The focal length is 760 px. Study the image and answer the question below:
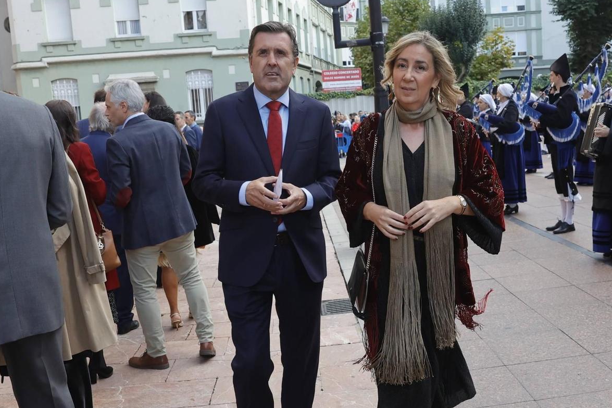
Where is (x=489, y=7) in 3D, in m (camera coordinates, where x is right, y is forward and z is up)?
(15.02, 61.30, 16.11)

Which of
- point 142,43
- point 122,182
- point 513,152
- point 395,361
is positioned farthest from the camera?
point 142,43

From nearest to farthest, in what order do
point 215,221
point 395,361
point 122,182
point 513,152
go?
point 395,361
point 122,182
point 215,221
point 513,152

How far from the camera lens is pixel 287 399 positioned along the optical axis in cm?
351

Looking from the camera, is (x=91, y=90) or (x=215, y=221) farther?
(x=91, y=90)

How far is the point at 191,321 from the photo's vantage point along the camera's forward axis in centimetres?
685

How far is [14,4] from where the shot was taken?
28899 millimetres

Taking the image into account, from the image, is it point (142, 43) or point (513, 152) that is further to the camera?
point (142, 43)

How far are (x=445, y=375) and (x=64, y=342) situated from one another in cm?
184

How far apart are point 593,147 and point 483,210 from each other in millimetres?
5146

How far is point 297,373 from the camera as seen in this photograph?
11.3 feet

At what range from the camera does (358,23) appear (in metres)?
49.1

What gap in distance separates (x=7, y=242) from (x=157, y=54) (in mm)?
27632

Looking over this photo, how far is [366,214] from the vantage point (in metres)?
3.06

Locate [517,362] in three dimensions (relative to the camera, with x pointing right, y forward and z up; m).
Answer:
(1.39, 4.85, -1.04)

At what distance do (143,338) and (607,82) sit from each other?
89.5ft

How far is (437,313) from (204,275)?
6.21m

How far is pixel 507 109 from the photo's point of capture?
12193 mm

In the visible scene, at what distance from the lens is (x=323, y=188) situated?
3.37 m

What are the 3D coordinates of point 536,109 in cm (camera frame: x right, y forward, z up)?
(333, 1075, 137)

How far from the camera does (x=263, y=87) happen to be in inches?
134

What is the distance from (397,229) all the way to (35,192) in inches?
54.5

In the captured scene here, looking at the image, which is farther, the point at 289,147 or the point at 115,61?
the point at 115,61
